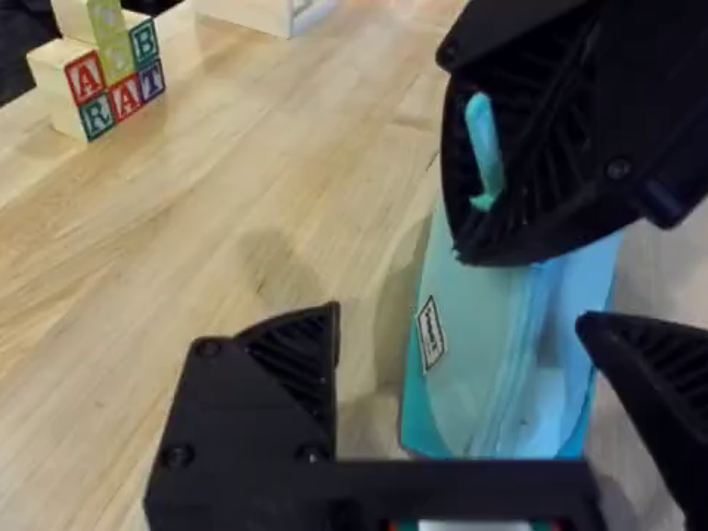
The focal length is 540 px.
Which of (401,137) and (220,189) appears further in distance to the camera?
(401,137)

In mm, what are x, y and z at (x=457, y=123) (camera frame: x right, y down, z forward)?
(35, -48, 182)

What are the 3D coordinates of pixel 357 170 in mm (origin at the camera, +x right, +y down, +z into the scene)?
(3, -68, 385)

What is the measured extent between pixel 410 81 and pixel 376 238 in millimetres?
209

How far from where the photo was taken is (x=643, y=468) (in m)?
0.25

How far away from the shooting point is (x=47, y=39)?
2.24 metres

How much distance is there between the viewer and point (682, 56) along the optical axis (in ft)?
0.40

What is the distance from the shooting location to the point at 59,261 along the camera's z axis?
0.993 feet

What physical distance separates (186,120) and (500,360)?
31.8 centimetres

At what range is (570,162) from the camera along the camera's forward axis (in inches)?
5.70

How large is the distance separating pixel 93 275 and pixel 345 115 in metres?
0.23

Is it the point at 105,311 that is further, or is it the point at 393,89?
the point at 393,89

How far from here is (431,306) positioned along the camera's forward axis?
249 mm

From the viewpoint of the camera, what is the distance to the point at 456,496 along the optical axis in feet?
0.30

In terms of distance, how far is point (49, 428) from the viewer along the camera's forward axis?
0.770 ft

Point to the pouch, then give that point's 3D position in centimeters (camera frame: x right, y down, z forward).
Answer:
(506, 368), at (5.5, 3.7, 19.3)

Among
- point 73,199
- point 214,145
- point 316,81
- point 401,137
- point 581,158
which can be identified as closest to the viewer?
point 581,158

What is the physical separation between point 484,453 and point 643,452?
0.10 meters
